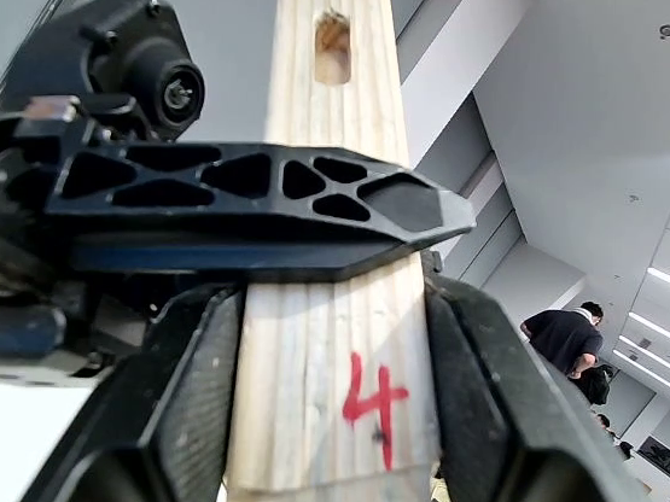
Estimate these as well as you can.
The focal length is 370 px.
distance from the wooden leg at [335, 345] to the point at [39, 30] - 19 cm
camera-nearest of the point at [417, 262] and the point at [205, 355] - the point at [205, 355]
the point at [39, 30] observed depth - 16 cm
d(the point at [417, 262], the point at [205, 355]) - 5 cm
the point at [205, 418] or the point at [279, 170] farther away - the point at [279, 170]
